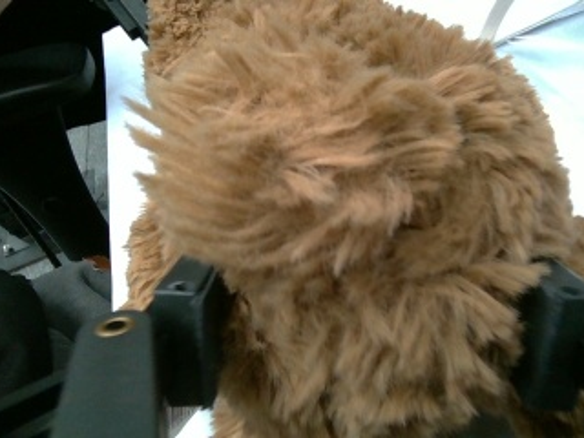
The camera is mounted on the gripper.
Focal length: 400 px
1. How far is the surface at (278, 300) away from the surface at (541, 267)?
52 millimeters
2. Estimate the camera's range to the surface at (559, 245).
81 millimeters
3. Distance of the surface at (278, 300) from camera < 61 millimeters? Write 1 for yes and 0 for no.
0
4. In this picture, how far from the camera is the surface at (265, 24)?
86 millimeters
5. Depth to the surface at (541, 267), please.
75 millimeters
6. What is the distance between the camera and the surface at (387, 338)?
71 millimeters
